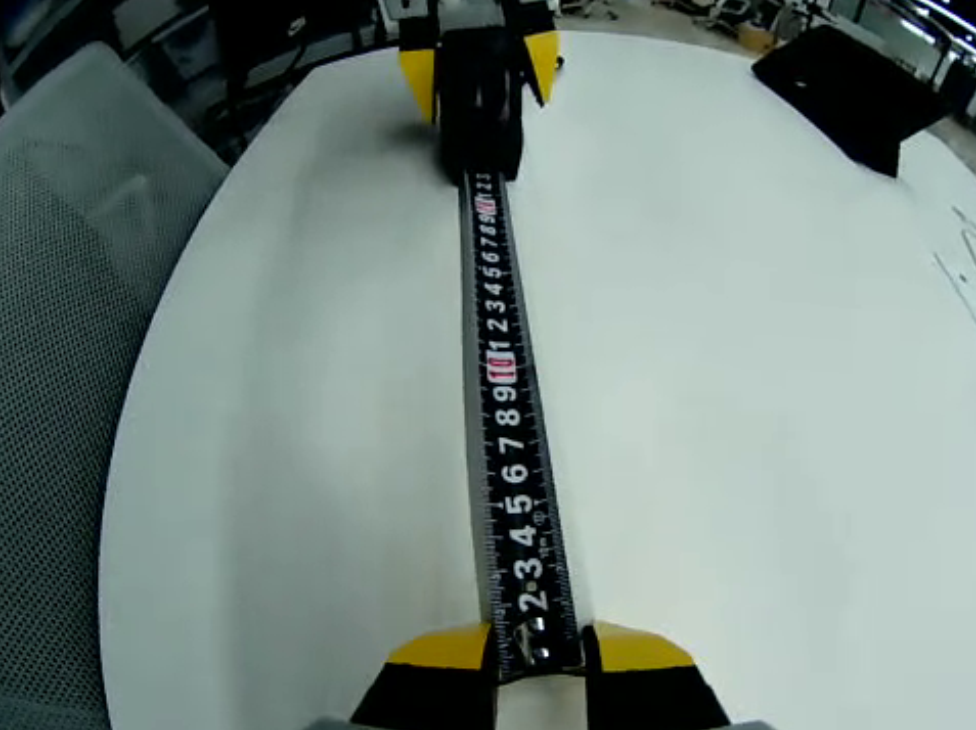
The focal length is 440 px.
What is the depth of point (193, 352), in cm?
17.1
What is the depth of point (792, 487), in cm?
14.5
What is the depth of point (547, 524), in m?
0.13
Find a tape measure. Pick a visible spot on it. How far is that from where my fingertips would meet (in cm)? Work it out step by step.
Where the fingertips would meet: pixel (541, 621), depth ≈ 12.5 cm
Tape measure: pixel (514, 497), depth ≈ 13.5 cm
Forward = object depth - fingertip depth = 13.5 - 12.5 = 1.0 cm
Right of the fingertips ≈ -0.8 cm
Down from the fingertips ≈ -3.8 cm
Distance = √(forward² + right² + down²) = √(1.0² + (-0.8)² + (-3.8)²) = 4.0 cm
